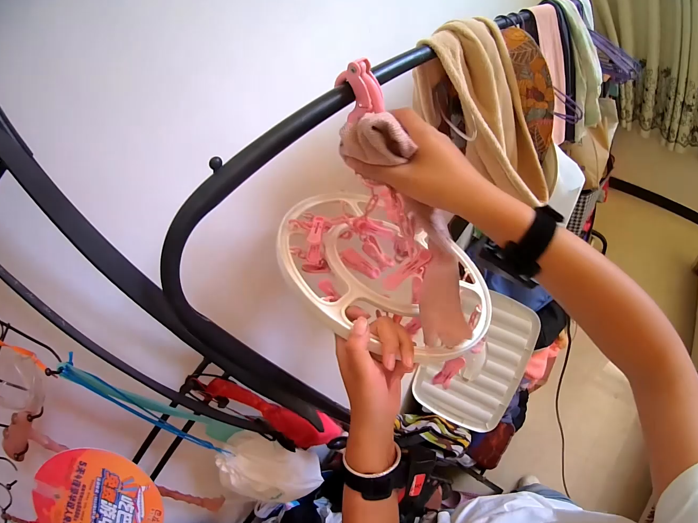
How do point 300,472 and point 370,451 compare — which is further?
point 300,472

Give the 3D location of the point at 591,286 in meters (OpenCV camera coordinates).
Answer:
(0.178, 0.014, 0.194)

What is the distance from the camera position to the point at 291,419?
482 millimetres

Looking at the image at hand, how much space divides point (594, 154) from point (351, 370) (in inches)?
44.19

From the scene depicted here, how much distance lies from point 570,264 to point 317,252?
0.266 metres

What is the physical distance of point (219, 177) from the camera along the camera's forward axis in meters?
0.233

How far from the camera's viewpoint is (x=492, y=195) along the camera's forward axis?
9.32 inches

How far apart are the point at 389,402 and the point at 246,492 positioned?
33.7 centimetres

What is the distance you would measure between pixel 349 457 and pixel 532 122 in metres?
0.565

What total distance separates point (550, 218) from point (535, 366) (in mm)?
1018

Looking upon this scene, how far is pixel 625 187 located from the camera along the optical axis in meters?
2.004

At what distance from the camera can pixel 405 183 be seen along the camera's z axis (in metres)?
0.272

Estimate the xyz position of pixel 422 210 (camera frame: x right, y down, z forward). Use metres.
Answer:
(0.073, -0.052, 0.322)

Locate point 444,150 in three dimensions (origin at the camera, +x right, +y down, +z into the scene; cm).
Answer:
(7.9, -9.7, 26.1)

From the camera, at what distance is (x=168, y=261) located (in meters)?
0.224

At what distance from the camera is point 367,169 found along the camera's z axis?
28.3 centimetres

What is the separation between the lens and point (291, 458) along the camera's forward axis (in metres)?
0.449

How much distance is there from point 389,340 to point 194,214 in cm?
19.6

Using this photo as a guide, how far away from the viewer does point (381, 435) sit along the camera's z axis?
291 mm
